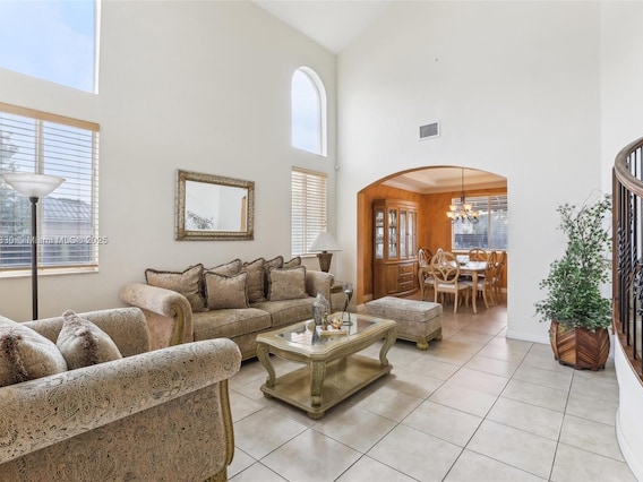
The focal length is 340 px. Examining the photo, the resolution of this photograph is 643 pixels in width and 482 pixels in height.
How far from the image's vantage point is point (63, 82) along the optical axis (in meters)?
3.18

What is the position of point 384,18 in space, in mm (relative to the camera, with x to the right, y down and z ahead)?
(989, -3492, 5373)

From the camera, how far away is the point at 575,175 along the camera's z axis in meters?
3.83

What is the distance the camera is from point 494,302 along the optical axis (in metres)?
6.29

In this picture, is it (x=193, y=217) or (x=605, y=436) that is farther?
(x=193, y=217)

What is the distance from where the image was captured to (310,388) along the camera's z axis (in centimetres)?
257

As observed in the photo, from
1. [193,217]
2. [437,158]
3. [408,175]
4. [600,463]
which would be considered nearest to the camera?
[600,463]

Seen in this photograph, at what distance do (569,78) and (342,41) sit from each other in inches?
136

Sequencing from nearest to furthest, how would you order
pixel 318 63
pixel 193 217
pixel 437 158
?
pixel 193 217 < pixel 437 158 < pixel 318 63

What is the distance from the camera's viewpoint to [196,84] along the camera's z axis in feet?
13.4

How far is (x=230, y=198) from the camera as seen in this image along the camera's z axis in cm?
443

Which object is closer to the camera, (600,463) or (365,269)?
(600,463)

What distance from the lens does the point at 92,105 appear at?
328 cm

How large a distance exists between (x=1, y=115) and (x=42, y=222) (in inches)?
35.5

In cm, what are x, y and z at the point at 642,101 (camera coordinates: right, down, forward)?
(312, -136, 330)

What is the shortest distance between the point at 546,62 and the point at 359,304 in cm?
422

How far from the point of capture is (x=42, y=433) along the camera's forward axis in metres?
1.08

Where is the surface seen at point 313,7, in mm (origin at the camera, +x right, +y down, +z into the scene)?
(-121, -3403, 4994)

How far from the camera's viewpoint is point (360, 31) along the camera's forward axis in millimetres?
5631

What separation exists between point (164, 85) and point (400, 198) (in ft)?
17.8

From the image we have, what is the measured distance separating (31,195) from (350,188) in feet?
13.9

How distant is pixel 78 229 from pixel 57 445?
260 cm

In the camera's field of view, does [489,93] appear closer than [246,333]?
No
